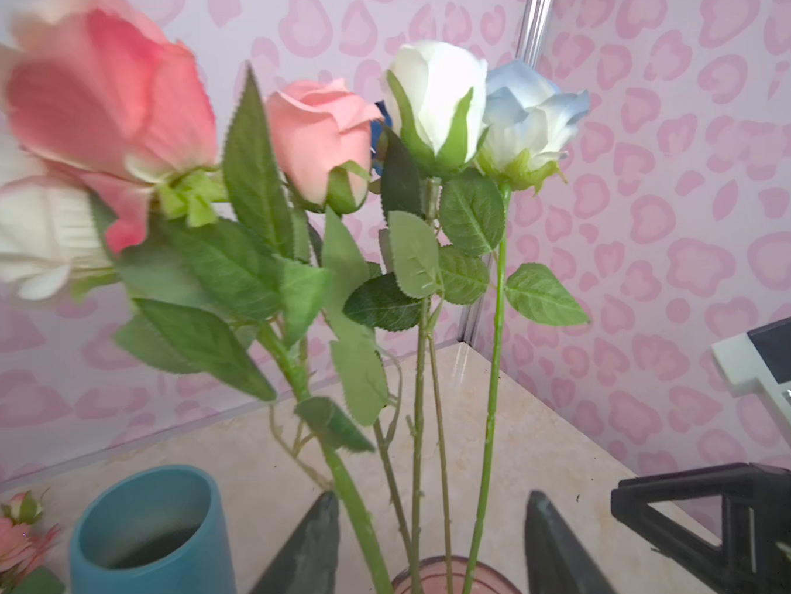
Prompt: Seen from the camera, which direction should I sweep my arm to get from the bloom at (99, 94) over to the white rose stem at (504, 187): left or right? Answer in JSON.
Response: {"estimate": "right"}

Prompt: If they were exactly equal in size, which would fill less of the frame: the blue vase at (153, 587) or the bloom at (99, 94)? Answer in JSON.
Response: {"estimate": "the blue vase"}

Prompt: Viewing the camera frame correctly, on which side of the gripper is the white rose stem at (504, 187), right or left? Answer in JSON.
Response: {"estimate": "right"}

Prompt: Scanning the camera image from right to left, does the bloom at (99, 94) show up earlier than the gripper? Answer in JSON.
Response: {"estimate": "no"}

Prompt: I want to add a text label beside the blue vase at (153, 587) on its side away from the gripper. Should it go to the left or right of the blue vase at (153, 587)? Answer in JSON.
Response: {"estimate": "left"}

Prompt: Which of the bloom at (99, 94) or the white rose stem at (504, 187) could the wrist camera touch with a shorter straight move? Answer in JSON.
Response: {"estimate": "the bloom"}

